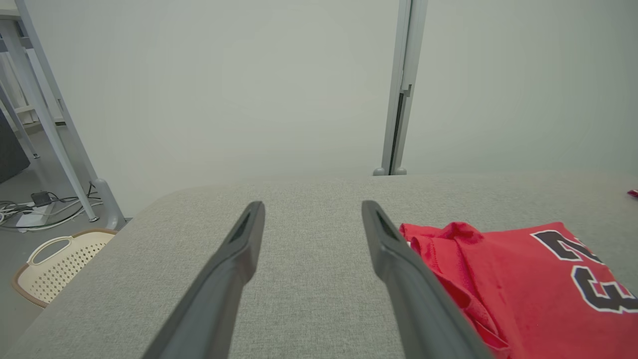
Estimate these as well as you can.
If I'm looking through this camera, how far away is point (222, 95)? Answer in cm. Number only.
70.2
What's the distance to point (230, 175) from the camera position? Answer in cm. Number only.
83.0
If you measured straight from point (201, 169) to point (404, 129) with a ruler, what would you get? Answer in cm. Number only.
68.3
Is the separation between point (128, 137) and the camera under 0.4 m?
No.
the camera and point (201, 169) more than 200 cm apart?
No.
